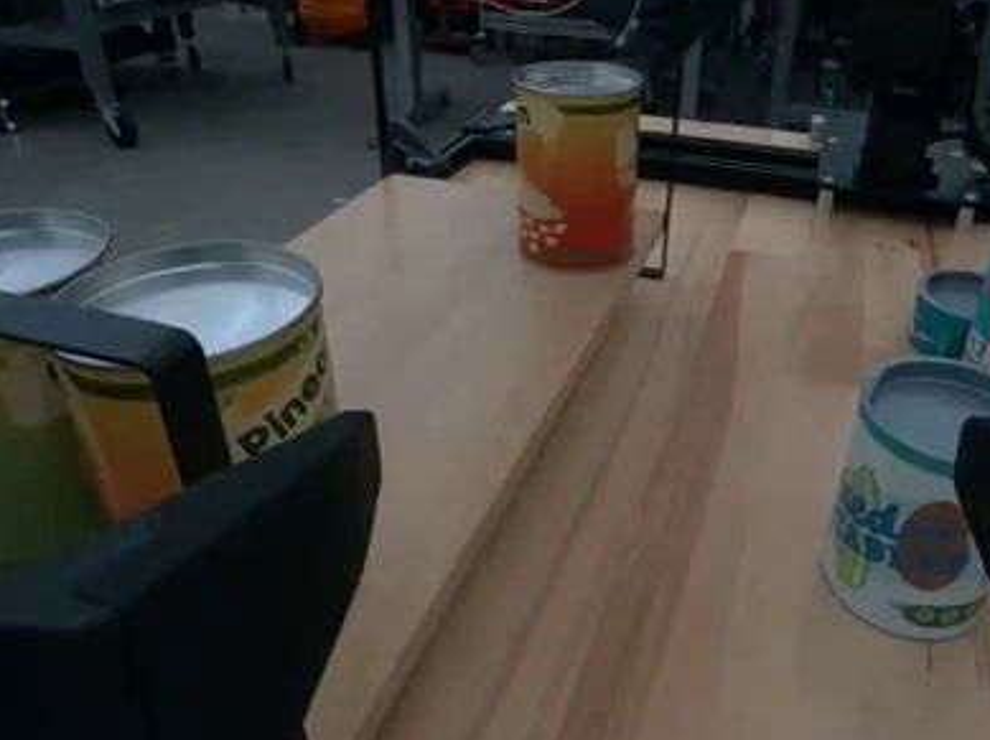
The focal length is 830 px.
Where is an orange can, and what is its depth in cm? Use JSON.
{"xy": [576, 164], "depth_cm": 43.3}
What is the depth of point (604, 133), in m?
0.426
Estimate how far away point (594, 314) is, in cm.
41.2
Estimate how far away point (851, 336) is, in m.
0.487
